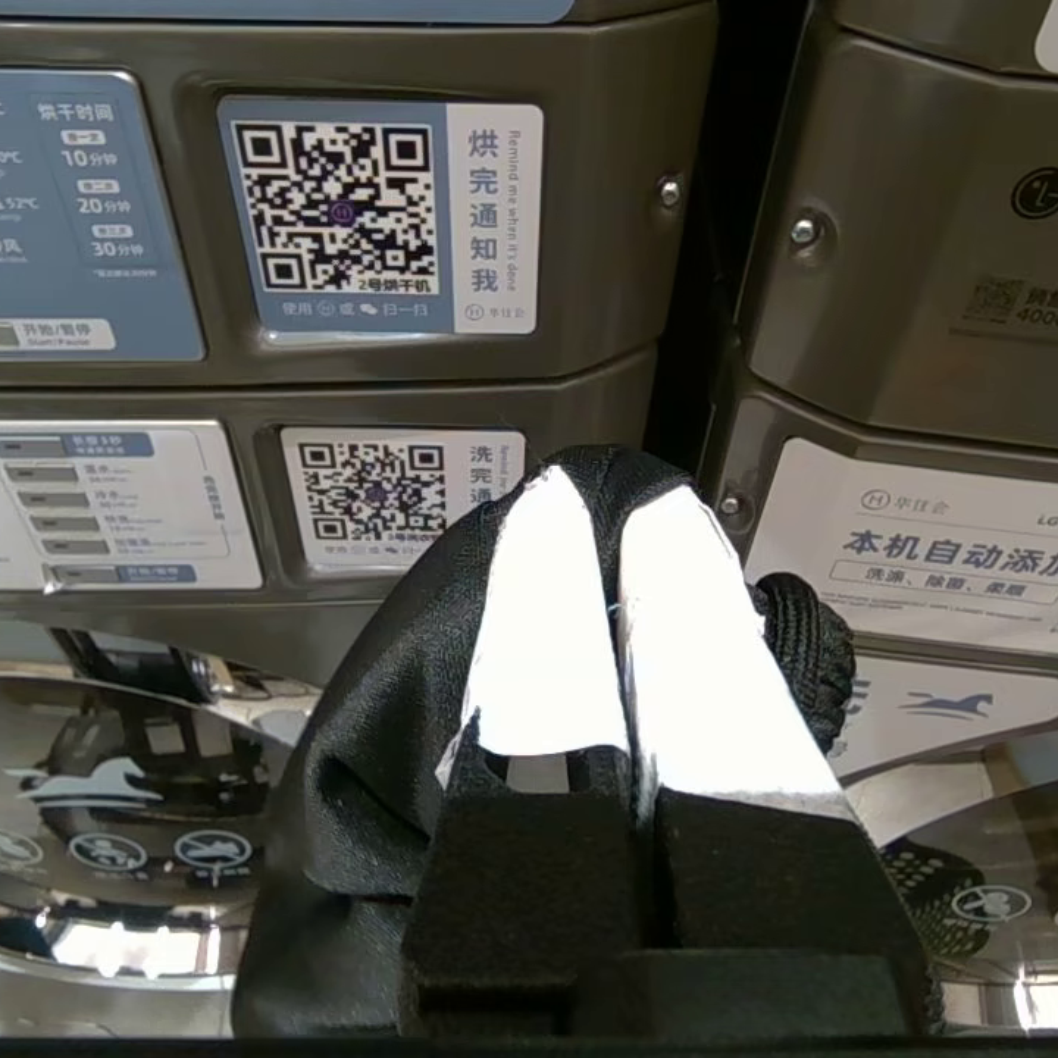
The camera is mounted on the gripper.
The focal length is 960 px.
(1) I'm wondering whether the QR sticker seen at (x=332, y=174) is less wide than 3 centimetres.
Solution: no
